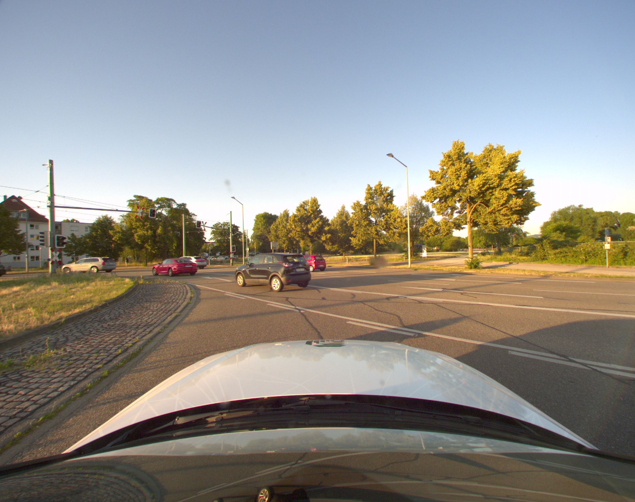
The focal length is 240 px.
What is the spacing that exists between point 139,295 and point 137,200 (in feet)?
154

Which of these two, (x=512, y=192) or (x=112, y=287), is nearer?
(x=112, y=287)

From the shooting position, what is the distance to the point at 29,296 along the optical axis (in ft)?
27.4

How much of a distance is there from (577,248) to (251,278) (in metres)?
28.2

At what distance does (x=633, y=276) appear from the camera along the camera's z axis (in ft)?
40.3

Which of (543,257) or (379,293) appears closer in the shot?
(379,293)

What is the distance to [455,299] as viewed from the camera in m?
7.59

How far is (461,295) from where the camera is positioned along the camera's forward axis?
8257 millimetres

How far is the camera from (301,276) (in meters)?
9.34

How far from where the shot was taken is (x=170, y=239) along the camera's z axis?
149 ft

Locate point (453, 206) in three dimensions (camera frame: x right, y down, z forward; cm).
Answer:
(1160, -377, 2089)

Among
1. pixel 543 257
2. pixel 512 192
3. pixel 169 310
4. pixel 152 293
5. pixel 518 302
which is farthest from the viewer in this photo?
pixel 543 257

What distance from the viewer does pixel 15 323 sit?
15.2 feet

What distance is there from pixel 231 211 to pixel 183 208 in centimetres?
1943

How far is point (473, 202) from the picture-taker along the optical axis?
2107 centimetres

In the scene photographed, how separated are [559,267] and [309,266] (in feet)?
65.1

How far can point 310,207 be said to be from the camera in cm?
3274

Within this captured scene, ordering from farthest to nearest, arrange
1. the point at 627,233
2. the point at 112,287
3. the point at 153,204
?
the point at 627,233 → the point at 153,204 → the point at 112,287

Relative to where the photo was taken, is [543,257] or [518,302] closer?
[518,302]

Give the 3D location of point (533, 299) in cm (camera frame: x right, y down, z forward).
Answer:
(663, 155, 743)

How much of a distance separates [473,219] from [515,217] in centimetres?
315

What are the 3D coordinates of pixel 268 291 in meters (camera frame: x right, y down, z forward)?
(-2.21, 1.69, 9.82)

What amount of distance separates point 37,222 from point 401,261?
8994cm
